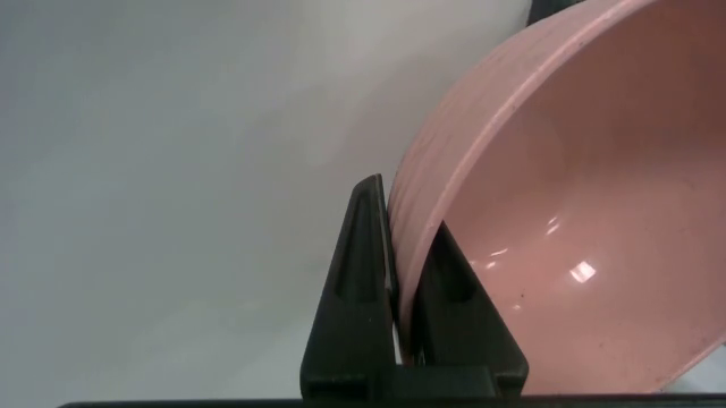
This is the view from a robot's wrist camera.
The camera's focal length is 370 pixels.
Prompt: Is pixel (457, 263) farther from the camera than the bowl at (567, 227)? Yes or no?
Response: no

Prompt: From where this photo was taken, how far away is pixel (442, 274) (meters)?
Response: 0.080 meters

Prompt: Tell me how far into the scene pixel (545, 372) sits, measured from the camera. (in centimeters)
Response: 14.1 centimeters

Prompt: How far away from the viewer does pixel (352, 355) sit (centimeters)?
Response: 6.4 centimeters

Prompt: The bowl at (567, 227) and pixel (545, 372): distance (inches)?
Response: 2.3 inches

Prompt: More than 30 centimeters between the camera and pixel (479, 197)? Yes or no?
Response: no

